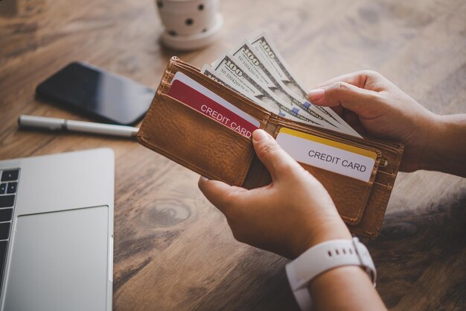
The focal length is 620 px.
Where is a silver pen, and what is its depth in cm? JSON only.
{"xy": [76, 125], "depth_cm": 64.9}
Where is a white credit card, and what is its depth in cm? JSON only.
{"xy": [327, 154], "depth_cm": 52.4}
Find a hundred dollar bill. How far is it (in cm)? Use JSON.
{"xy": [254, 88], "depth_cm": 55.5}
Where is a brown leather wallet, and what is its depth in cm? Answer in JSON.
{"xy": [242, 159], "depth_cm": 52.4}
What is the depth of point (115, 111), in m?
0.657
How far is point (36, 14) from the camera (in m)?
0.812
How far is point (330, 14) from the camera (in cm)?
80.3
